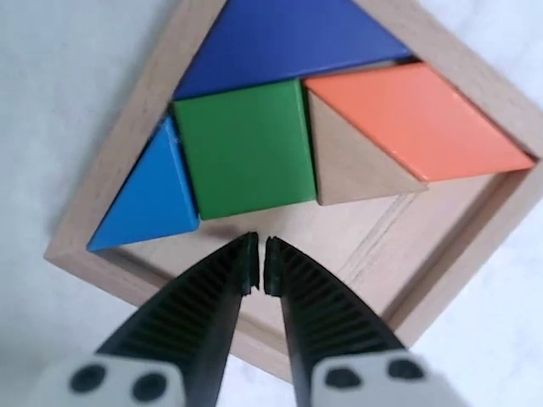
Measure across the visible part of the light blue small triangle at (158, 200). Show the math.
Actual size: about 2.5 cm
Endpoints: (126, 181), (198, 224)
Size in pixels = sqrt((198 - 126)^2 + (224 - 181)^2) = 84 px
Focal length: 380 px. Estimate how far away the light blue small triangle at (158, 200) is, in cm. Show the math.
Distance = focal length * actual size / size in pixels = 380 * 2.5 / 84 = 11.3 cm
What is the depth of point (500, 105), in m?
0.115
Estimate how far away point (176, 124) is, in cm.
11.4
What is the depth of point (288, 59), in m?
0.109
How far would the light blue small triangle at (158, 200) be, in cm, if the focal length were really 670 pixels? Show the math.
Distance = focal length * actual size / size in pixels = 670 * 2.5 / 84 = 19.9 cm
